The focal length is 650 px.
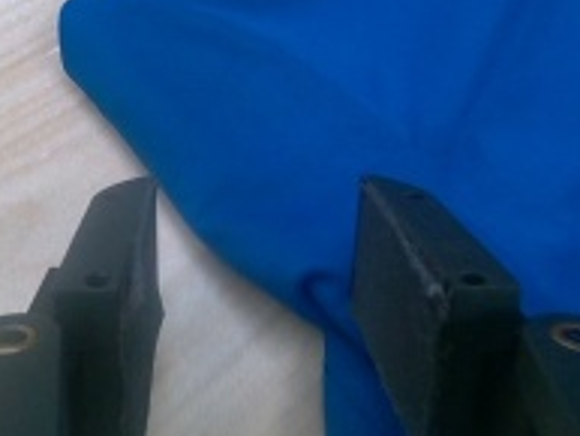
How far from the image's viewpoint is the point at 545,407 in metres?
0.069

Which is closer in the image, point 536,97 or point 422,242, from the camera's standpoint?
point 422,242

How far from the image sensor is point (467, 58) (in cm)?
16.9

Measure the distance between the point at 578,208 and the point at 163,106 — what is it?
3.64 inches

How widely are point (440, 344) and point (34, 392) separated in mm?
44

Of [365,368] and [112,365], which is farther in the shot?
[365,368]

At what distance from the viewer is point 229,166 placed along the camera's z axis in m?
0.132

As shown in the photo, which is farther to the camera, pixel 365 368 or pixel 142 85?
pixel 142 85

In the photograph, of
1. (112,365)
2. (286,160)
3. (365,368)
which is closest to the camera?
(112,365)

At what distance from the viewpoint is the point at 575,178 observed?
156 mm

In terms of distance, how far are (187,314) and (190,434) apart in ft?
0.074

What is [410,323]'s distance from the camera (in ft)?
0.276

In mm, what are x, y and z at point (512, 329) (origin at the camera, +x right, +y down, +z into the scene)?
(24, 12, 77)

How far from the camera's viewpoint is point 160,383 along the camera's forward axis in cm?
12.3

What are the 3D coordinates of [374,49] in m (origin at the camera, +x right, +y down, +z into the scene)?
(0.020, -0.042, 0.165)

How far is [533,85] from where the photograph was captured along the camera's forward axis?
0.171m

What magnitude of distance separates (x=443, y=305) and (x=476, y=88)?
0.339 ft

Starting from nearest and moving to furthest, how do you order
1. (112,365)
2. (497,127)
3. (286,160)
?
(112,365) < (286,160) < (497,127)

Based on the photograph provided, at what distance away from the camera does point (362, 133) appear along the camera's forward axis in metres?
0.147

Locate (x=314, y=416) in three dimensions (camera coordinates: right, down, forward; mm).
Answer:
(4, 36, 122)

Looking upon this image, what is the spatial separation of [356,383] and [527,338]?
43 millimetres

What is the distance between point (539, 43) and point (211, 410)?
0.410 ft

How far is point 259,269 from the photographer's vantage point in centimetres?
12.1
